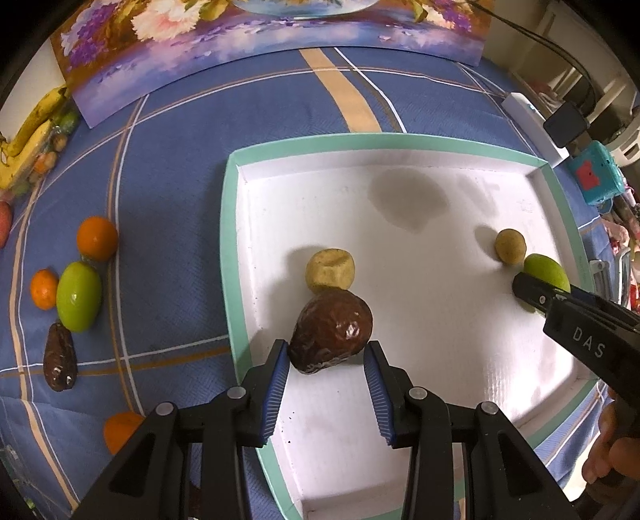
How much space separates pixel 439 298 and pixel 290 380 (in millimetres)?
100

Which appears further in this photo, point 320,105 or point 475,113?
point 475,113

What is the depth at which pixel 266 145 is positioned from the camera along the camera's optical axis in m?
0.121

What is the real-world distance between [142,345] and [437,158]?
241 mm

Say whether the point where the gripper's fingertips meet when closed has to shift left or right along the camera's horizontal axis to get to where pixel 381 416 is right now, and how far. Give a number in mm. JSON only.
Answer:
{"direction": "right", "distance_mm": 22}

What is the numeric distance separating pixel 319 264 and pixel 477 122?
23.7cm

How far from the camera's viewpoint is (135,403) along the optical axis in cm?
11.3

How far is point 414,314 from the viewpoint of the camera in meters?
0.136

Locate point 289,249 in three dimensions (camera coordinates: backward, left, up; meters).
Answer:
(-0.138, 0.020, 0.018)

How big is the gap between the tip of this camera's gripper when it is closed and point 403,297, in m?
0.054

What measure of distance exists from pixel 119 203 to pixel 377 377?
213 millimetres

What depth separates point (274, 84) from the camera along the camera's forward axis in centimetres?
16.8

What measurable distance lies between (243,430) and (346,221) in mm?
122

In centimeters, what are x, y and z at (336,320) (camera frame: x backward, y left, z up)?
(-10.1, -0.5, -1.6)

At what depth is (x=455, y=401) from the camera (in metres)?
0.126

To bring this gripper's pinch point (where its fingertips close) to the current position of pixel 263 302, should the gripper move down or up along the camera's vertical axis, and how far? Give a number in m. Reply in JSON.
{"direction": "up", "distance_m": 0.023}

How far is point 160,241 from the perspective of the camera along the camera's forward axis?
13.5 centimetres

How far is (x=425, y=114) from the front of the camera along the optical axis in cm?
16.8

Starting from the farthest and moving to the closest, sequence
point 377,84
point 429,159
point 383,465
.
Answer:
1. point 377,84
2. point 429,159
3. point 383,465

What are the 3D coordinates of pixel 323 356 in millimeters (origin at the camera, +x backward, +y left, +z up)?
(-104, 0, -33)

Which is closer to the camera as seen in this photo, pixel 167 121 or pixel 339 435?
pixel 339 435

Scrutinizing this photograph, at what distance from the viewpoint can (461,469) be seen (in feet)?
0.375

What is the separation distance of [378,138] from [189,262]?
5.48 inches

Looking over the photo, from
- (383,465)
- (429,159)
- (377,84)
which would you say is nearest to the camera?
(383,465)

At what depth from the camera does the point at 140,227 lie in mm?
135

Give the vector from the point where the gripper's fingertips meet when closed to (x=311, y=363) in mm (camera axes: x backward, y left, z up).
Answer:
(24, 5, -2)

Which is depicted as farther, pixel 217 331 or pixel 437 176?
pixel 437 176
